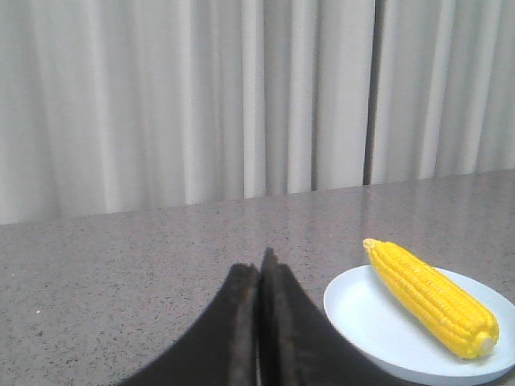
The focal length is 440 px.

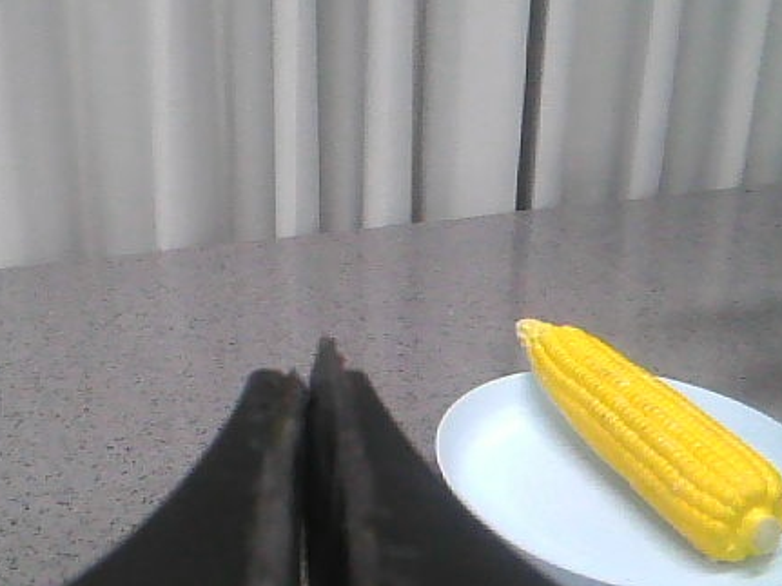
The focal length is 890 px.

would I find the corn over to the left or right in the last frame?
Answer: right
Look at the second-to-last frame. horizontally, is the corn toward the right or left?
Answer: right
